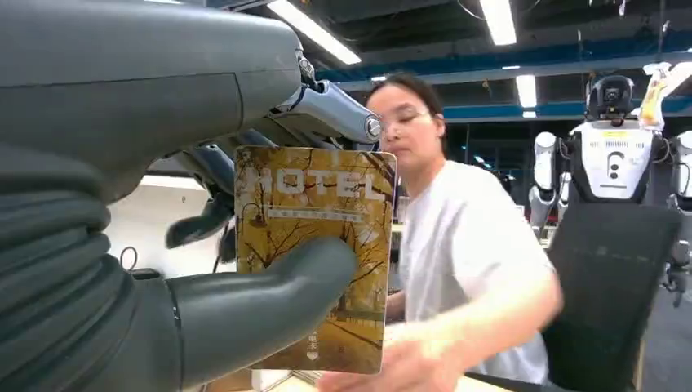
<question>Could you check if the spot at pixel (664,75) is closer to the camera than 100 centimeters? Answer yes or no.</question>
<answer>no</answer>
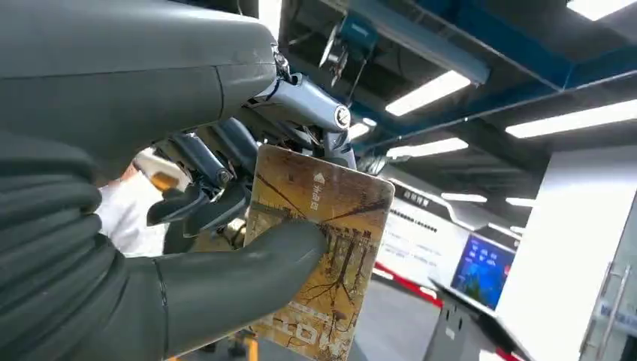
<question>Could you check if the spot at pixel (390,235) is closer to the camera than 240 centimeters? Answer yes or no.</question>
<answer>no</answer>
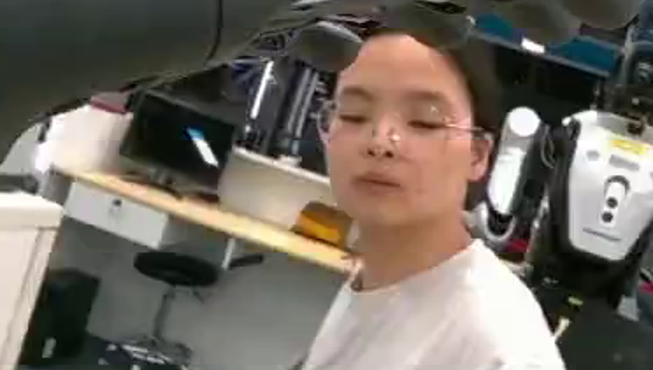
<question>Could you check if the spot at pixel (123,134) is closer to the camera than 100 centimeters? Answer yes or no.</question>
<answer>no</answer>
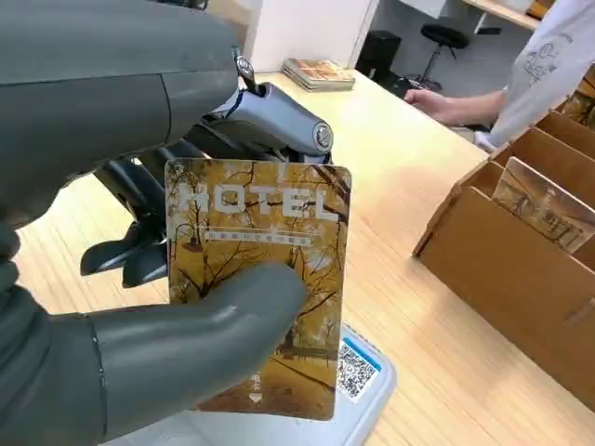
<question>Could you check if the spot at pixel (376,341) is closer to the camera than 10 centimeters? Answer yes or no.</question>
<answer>no</answer>
